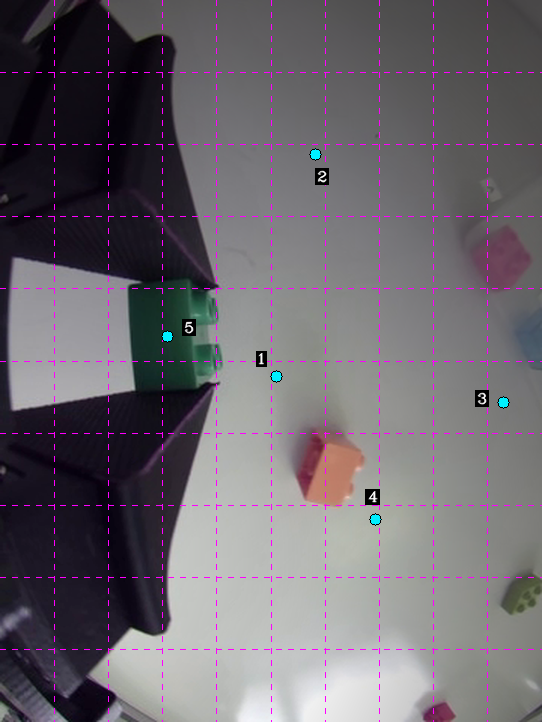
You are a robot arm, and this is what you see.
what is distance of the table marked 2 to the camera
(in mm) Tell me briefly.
It's about 178 mm away.
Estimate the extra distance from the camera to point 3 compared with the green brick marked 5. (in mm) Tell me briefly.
Estimated 101 mm.
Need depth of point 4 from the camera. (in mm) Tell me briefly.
It's roughly 187 mm from the lens.
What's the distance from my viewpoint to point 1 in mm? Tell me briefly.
Looks like 180 mm.
